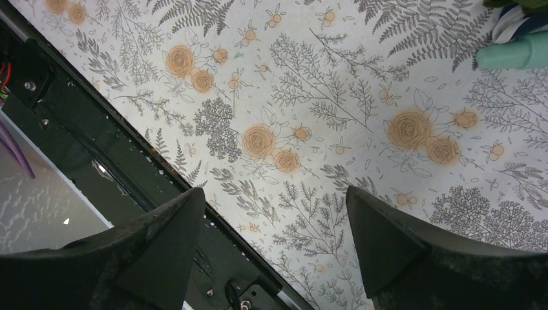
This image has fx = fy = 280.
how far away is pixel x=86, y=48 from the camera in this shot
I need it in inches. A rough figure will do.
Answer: 15 in
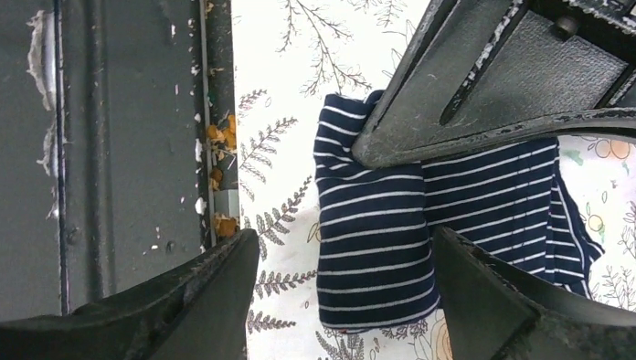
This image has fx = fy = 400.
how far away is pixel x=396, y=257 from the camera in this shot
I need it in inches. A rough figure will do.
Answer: 6 in
